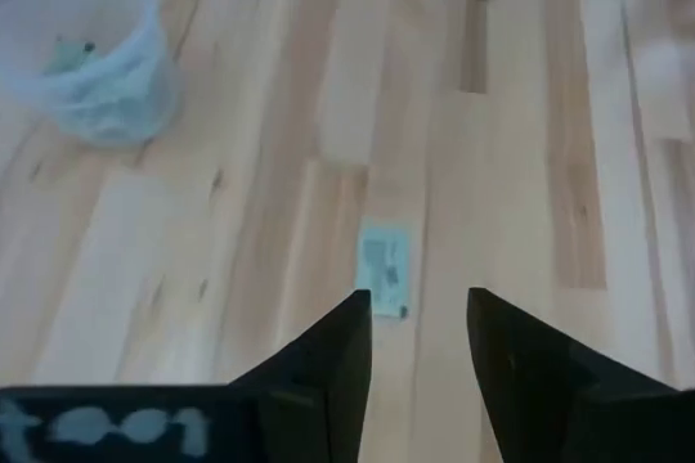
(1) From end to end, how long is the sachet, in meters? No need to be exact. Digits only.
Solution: 0.06
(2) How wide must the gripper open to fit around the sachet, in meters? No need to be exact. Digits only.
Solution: 0.03
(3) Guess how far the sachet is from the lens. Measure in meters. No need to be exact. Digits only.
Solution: 0.28
